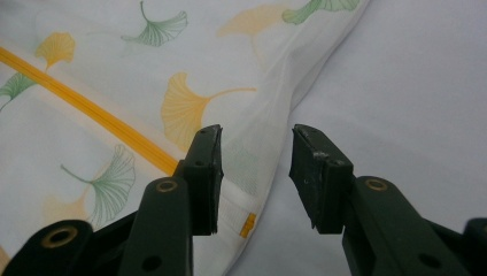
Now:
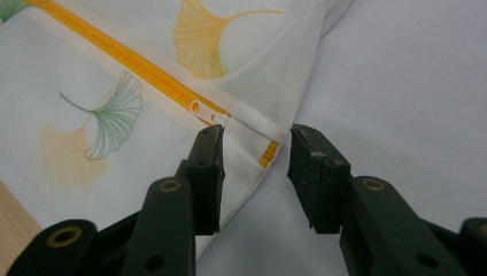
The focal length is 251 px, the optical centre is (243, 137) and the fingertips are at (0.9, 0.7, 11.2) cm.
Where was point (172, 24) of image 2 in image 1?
[160, 102]
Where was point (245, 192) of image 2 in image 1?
[229, 261]
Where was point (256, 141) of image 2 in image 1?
[236, 214]
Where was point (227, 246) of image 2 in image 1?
out of view
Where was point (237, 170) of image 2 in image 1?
[222, 240]
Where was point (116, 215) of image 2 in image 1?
out of view
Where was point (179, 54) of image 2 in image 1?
[167, 130]
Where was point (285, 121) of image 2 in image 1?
[261, 193]
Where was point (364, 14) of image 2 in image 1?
[330, 86]
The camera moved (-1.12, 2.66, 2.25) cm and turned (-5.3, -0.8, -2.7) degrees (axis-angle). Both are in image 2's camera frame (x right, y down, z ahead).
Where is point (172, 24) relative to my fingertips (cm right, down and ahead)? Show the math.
In image 1: (160, 102)
Lens distortion: small
Corrected for the turn = (160, 102) rotated by (5.3, 0.8, 2.7) degrees = (165, 74)
Disparity in y = 74 - 24 = 50 px
Pixels from centre = 74 - 137 = -63 px
Depth = (focal length × move down - pixels from centre × move ahead) / disparity = (251 × 2.66 - (-63) × 2.25) / 50 = (667.66 - (-141.75)) / 50 = 809.41 / 50 = 16.2 cm
Right of the camera = (x - centre x) × depth / focal length = (172 - 243) × 16.2 / 251 = -4.6 cm
Down from the camera = (y - centre y) × depth / focal length = (24 - 137) × 16.2 / 251 = -7.3 cm
From the fingertips = (right, down, depth) - fingertips = (-4.6, -7.3, 16.2) - (0.9, 0.7, 11.2) = (-5.5, -8.0, 5.0) cm
Between the fingers? no
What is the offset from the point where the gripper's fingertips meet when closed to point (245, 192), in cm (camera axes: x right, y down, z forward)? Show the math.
In image 1: (229, 261)
Lens distortion: small
Corrected for the turn = (229, 261) rotated by (5.3, 0.8, 2.7) degrees = (228, 233)
Disparity in y = 233 - 192 = 41 px
Pixels from centre = 233 - 137 = 96 px
Depth = (focal length × move down - pixels from centre × move ahead) / disparity = (251 × 2.66 - 96 × 2.25) / 41 = (667.66 - 216) / 41 = 451.66 / 41 = 11.0 cm
Right of the camera = (x - centre x) × depth / focal length = (245 - 243) × 11.0 / 251 = 0.1 cm
Down from the camera = (y - centre y) × depth / focal length = (192 - 137) × 11.0 / 251 = 2.4 cm
From the fingertips = (right, down, depth) - fingertips = (0.1, 2.4, 11.0) - (0.9, 0.7, 11.2) = (-0.8, 1.7, -0.2) cm
Between the fingers? maybe
